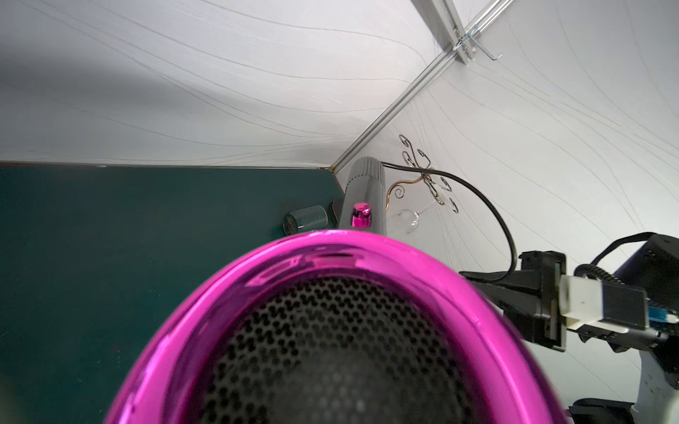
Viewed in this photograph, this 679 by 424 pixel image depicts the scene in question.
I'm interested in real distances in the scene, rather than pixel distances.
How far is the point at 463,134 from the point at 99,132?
86.2cm

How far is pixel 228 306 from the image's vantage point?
0.210 ft

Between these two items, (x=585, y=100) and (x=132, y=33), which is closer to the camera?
(x=132, y=33)

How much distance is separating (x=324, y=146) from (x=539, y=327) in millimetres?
705

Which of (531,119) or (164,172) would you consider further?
(531,119)

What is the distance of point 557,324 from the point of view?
255 mm

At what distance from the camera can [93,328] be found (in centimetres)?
33.6

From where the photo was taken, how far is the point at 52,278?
335mm

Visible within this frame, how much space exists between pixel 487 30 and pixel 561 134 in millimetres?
336

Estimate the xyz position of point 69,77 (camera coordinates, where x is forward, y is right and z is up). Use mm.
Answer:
(317, -356, 159)

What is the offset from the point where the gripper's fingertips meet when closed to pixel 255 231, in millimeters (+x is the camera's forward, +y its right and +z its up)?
(494, -199, -12)

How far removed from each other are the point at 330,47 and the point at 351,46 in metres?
0.06

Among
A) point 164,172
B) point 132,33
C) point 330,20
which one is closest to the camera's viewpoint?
point 132,33

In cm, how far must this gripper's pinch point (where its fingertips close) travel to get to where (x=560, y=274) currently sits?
31.8

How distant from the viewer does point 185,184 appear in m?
0.53

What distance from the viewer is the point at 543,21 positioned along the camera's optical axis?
599 millimetres

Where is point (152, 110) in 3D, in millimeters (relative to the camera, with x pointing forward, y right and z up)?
(417, -321, 155)

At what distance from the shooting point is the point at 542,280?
27.6 centimetres

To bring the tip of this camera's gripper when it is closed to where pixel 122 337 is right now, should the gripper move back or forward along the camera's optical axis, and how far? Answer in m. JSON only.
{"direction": "forward", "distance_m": 0.255}

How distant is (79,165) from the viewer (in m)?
0.42

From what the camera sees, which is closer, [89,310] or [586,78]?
[89,310]

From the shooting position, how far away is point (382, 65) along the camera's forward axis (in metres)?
0.63

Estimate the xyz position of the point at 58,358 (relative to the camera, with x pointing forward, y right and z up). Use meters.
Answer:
(0.304, -0.354, -0.185)

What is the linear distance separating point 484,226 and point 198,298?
0.82m

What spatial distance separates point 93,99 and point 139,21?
0.14 metres

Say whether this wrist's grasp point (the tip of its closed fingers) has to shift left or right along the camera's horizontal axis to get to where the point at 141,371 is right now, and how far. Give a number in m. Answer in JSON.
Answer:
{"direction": "left", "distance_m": 0.044}

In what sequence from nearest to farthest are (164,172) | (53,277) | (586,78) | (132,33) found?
(132,33) < (53,277) < (164,172) < (586,78)
